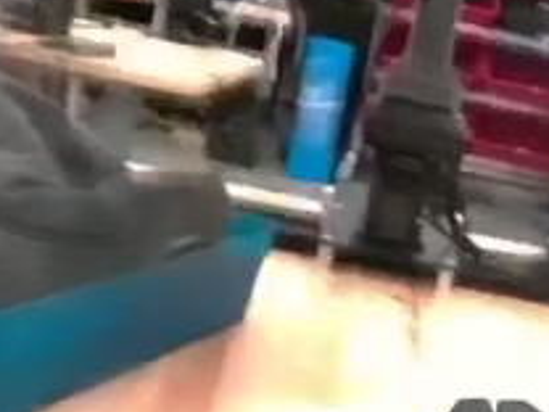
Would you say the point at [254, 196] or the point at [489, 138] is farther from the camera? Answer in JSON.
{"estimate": "point at [489, 138]"}
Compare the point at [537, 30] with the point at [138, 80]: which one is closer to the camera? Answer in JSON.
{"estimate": "point at [138, 80]"}
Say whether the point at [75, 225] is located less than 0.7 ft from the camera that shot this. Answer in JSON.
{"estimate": false}
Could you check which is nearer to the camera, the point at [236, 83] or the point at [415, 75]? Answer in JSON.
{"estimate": "point at [415, 75]"}
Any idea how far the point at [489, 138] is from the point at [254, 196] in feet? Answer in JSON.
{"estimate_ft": 12.9}
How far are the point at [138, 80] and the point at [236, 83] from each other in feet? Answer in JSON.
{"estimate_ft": 1.2}
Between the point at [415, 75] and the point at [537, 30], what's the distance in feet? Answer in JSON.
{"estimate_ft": 13.2}
